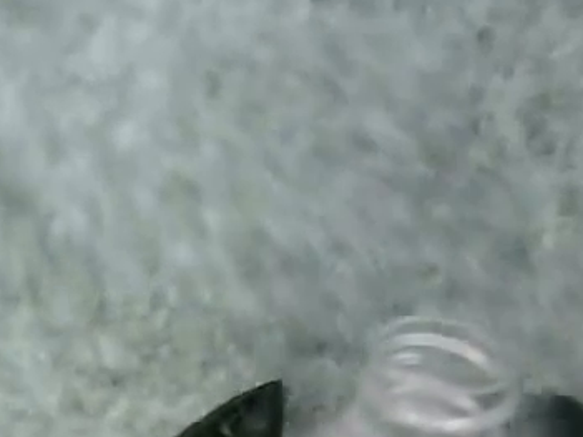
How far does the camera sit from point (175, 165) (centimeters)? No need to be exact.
Its depth is about 11 centimeters.
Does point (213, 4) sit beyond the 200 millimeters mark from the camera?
No
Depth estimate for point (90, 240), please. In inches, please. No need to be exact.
The camera is 5 inches from point (90, 240).
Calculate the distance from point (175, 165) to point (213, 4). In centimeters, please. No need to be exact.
Close to 2 centimeters.
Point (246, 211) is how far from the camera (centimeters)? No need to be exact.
Around 11 centimeters.
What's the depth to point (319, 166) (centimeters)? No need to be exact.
Maybe 11 centimeters.
